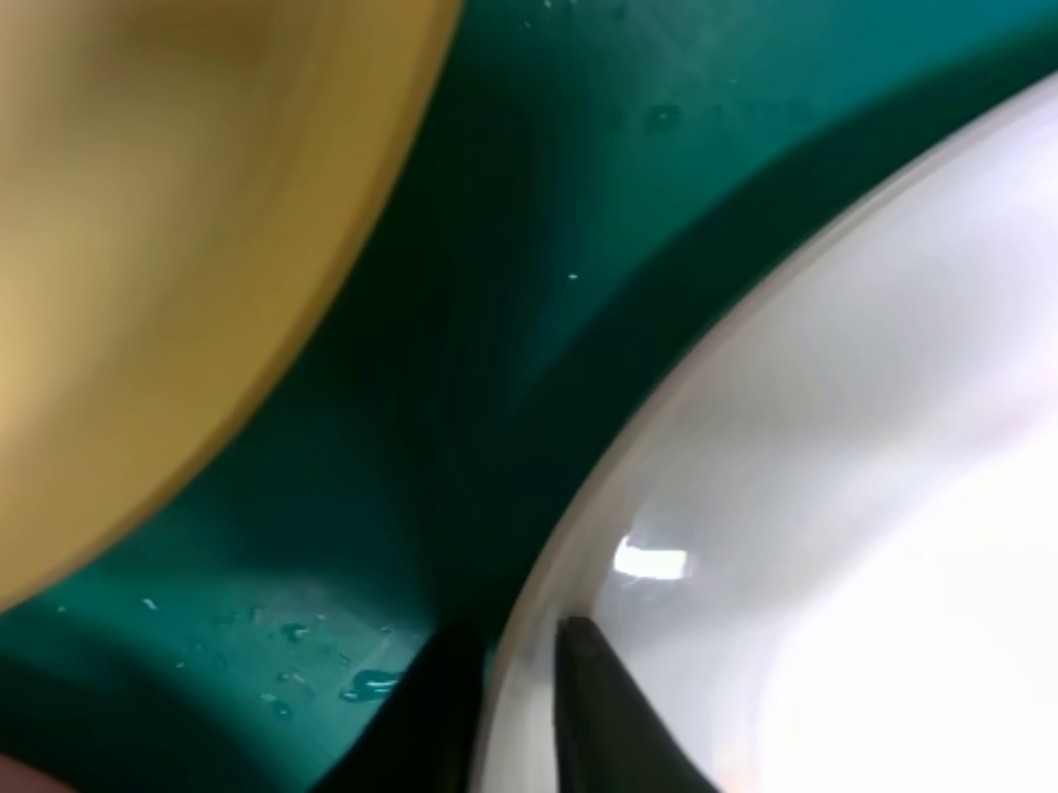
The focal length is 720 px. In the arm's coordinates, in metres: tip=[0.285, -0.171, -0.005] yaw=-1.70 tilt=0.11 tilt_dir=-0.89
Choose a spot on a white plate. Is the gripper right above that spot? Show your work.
White plate: pixel (884, 547)
Going straight down, the gripper lands at: (512, 651)
Offset right in the picture: about 0.052 m
Offset up in the picture: about 0.011 m
Picture right, in the arm's axes = (cos(yaw), sin(yaw)) = (cos(-1.70), sin(-1.70)) = (-0.129, -0.992)
Picture up, in the arm's axes = (-sin(yaw), cos(yaw)) = (0.992, -0.129)
Move = offset right * picture right + offset up * picture up = 0.052 * (-0.129, -0.992) + 0.011 * (0.992, -0.129) = (0.004, -0.053) m
New position = tip + move = (0.285, -0.171) + (0.004, -0.053) = (0.289, -0.224) m
Length of the move = sqrt(0.004^2 + (-0.053)^2) = 0.053 m
Lined up (within 0.02 m)? 0.053 >= 0.02, so no
